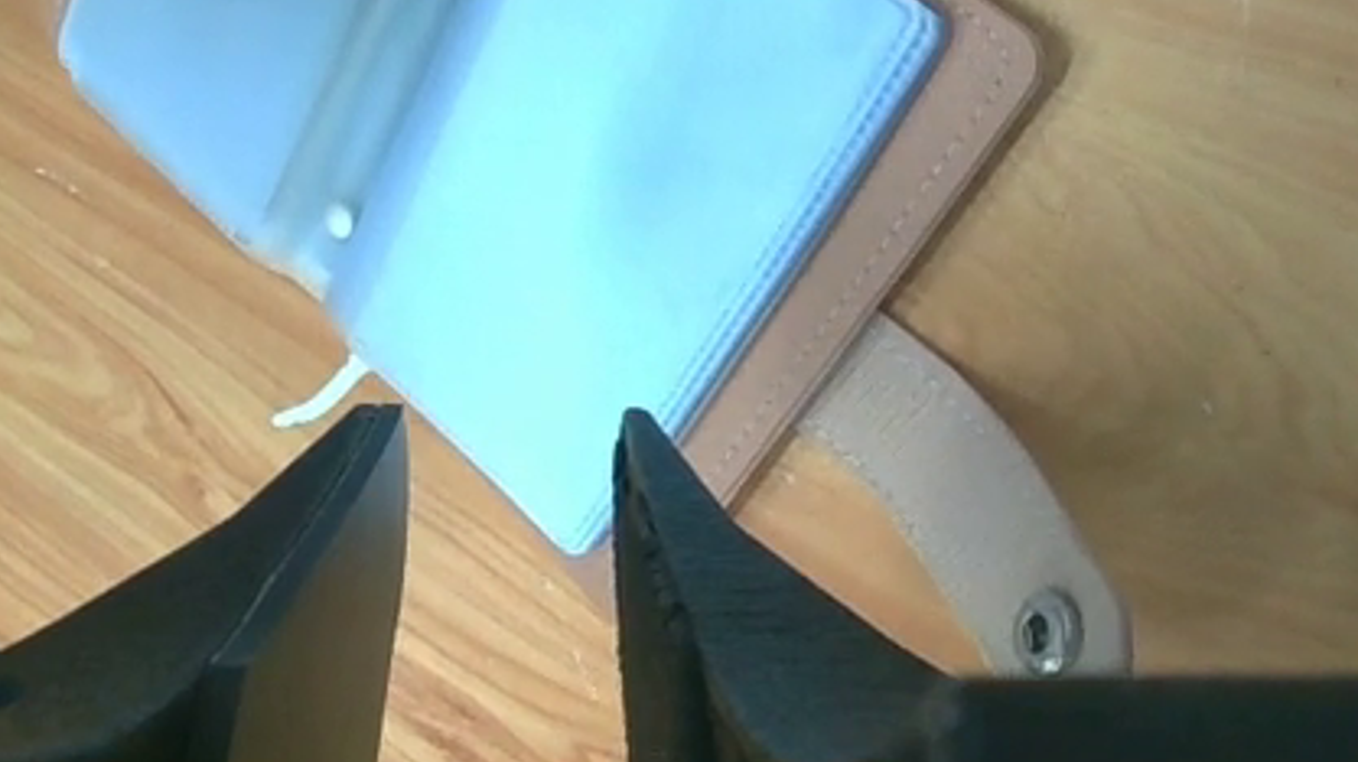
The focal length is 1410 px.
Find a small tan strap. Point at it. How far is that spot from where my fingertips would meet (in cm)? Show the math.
Where the fingertips would meet: at (496, 441), depth ≈ 14.9 cm
Small tan strap: at (906, 424), depth ≈ 18.4 cm
Ahead = object depth − fingertip depth = 18.4 − 14.9 = 3.5 cm
Right of the fingertips ≈ 5.2 cm
Down from the fingertips ≈ 0.3 cm
Distance = √(ahead² + right² + down²) = √(3.5² + 5.2² + 0.3²) = 6.3 cm
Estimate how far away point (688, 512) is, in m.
0.11
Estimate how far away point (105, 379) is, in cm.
28.1
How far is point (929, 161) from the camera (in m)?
0.18
